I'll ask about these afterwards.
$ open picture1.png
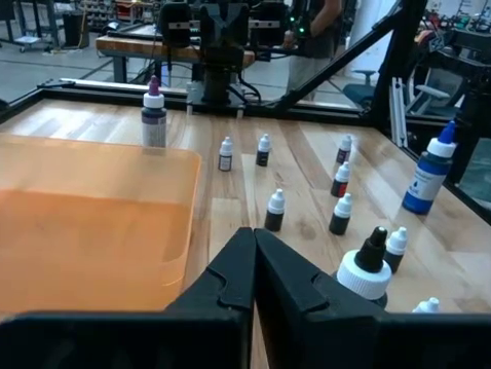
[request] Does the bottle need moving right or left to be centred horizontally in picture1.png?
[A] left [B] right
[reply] A
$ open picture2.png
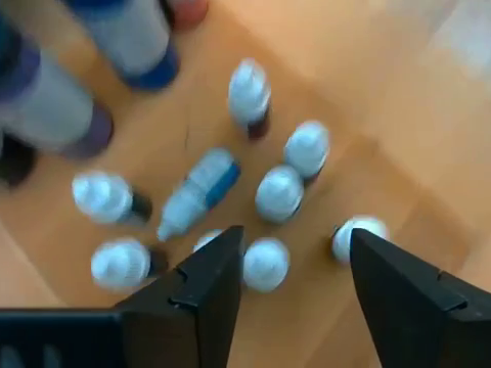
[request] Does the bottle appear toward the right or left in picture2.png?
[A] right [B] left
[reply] B
